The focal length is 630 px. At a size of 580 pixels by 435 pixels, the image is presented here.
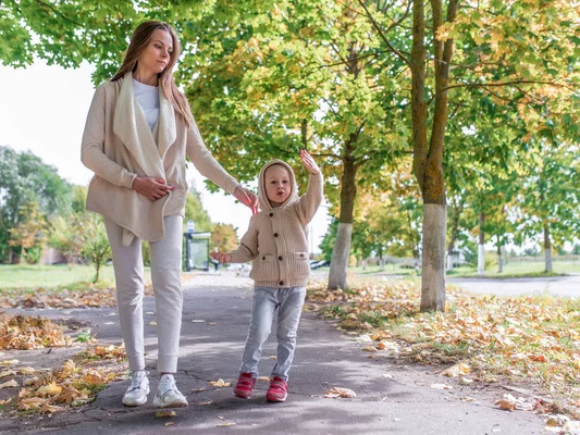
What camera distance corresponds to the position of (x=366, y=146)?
47.3 feet

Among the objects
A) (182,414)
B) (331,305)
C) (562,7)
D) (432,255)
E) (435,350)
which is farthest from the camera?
(331,305)

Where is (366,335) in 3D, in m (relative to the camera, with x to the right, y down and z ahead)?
(0.96, 1.49, 7.91)

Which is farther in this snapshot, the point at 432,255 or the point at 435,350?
the point at 432,255

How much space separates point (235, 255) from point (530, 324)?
5.33 metres

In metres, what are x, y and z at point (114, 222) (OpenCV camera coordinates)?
(-1.12, 0.03, 3.97)

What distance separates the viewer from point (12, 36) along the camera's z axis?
11.1m

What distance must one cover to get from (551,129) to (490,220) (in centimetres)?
2719

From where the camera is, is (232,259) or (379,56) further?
(379,56)

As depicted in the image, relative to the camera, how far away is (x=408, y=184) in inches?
735

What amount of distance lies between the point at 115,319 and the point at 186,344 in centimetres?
340

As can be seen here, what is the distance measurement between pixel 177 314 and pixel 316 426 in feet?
3.73

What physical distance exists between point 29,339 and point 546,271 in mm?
29679

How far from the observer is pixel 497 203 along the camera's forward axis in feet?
115

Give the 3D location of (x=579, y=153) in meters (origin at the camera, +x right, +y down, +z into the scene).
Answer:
(15.53, -3.42, 33.85)

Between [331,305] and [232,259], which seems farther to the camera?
[331,305]

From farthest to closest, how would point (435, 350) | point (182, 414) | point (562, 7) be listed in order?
point (562, 7), point (435, 350), point (182, 414)

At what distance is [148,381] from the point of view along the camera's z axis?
14.7 ft

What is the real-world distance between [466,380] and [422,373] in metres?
0.45

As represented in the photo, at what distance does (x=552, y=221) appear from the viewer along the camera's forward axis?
34740 millimetres

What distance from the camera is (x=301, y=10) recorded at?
11146mm

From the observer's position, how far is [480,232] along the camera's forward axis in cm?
3577

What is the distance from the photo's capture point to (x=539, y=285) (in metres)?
21.0
